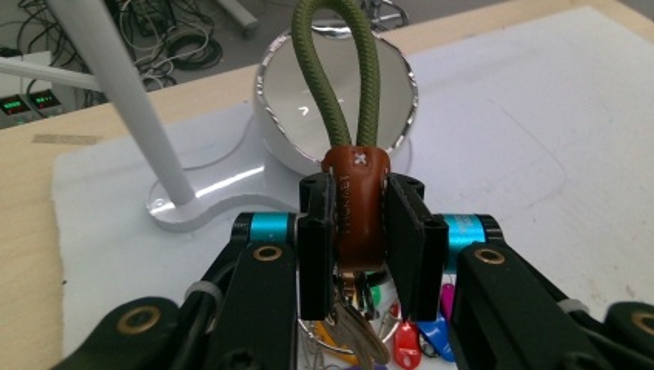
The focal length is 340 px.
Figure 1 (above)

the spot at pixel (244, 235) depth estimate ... 8.2 cm
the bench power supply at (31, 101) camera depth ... 103.6 cm
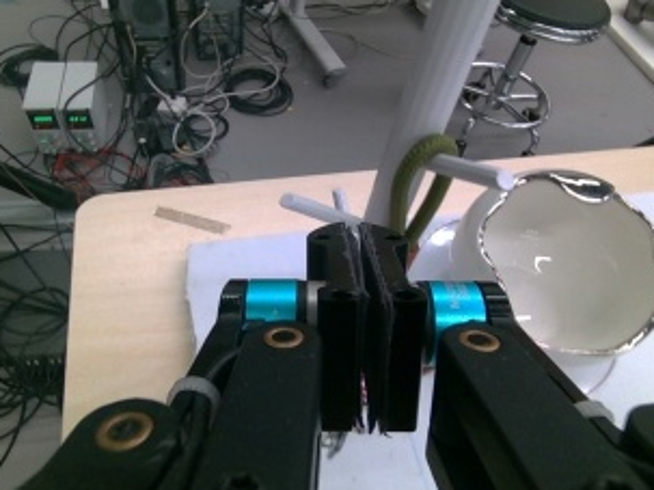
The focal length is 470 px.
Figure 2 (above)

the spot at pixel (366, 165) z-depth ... 141.1 cm
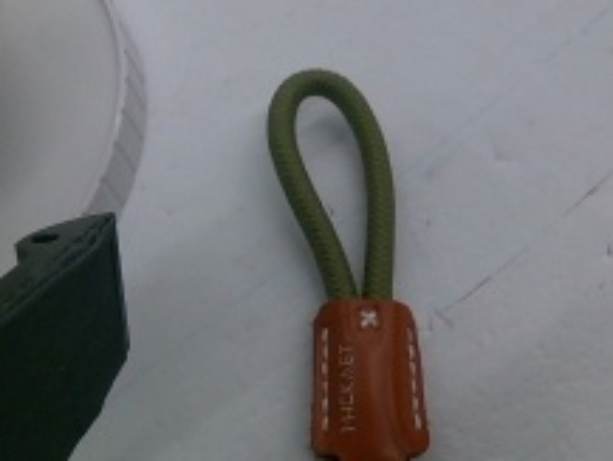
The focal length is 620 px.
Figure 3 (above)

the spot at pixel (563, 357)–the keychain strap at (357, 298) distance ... 5.0 cm
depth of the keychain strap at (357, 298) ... 14.2 cm
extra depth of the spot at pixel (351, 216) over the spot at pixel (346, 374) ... 2.9 cm
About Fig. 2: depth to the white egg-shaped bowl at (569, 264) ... 36.3 cm
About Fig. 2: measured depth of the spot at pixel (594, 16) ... 118.6 cm
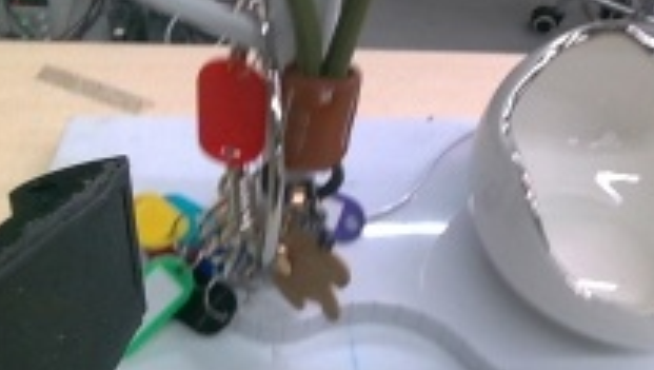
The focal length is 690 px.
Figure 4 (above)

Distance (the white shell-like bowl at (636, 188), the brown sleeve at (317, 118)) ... 18.9 cm
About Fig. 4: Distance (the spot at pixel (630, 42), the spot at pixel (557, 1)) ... 141.3 cm
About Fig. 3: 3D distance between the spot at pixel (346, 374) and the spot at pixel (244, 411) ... 2.7 cm
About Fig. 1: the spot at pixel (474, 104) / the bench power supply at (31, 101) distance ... 128.0 cm
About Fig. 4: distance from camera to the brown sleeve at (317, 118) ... 20.0 cm
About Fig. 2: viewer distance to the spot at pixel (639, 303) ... 31.6 cm
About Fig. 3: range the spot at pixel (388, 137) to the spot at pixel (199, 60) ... 6.2 cm
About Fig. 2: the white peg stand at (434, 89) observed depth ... 16.5 cm
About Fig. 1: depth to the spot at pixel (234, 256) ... 7.8 cm
